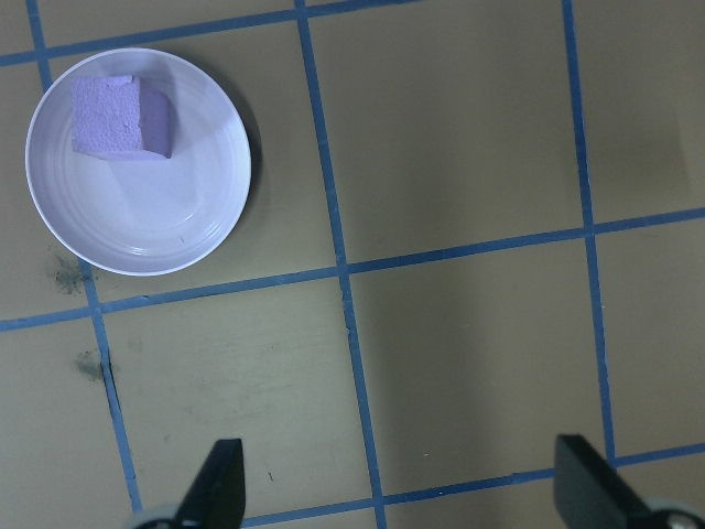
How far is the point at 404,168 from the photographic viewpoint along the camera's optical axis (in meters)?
0.48

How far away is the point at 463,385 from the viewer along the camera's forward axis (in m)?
0.50

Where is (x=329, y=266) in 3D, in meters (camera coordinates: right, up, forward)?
(-0.028, -0.005, 0.488)

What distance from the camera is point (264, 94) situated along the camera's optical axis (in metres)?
0.47

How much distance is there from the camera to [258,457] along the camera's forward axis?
50.6 cm

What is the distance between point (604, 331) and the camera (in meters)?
0.50

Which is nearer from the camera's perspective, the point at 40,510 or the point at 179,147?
the point at 179,147

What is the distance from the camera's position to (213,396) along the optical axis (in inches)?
19.63

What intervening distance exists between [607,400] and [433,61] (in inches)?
14.64

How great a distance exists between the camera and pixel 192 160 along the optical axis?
47.2 cm

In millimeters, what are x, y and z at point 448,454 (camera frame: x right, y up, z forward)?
(90, -193, 510)

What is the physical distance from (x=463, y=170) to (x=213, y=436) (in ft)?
1.17

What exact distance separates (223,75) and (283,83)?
0.06m

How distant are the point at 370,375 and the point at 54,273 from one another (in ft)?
1.04

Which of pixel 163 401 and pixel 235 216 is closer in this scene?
pixel 235 216

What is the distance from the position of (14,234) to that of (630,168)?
0.59 metres

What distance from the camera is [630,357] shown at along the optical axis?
503 mm

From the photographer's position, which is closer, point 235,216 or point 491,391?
point 235,216

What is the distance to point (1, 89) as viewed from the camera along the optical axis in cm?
46.4

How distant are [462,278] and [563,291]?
0.328 ft

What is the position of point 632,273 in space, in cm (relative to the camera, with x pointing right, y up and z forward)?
(26.6, -1.2, 49.4)
